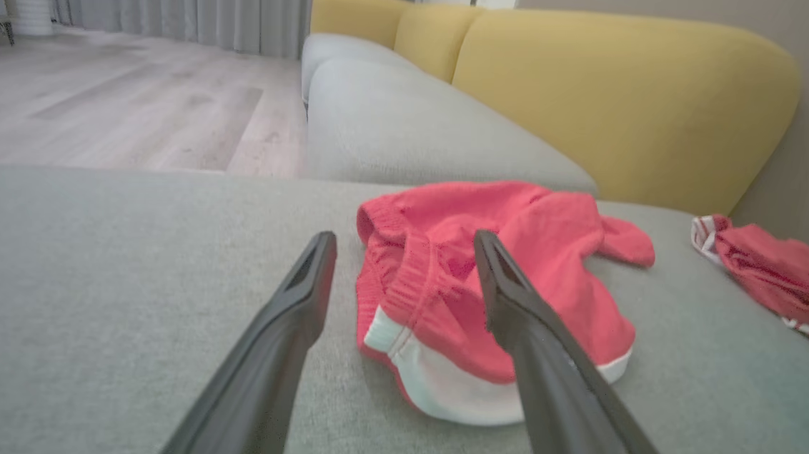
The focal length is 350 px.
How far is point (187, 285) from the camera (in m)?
0.202
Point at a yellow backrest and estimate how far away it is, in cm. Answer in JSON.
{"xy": [657, 97], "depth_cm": 66.5}
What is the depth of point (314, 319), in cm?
8.3
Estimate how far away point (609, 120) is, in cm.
76.0
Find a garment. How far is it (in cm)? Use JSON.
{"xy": [422, 335], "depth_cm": 15.0}
